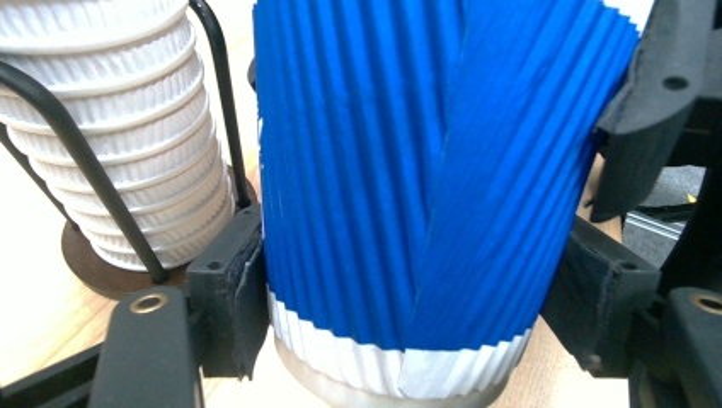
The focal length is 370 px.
Give me the depth of the cup at pixel (382,170). I need it in m. Roughly is fine. It's about 0.05 m away.
Give me the depth of the spot at pixel (462,73). I need it in m. Roughly is fine. It's about 0.04 m away.
Give me the depth of the spot at pixel (218,315). I need it in m. Roughly is fine. It's about 0.07 m away.
Give me the depth of the spot at pixel (586,48). I need it in m. Roughly is fine. It's about 0.05 m away.
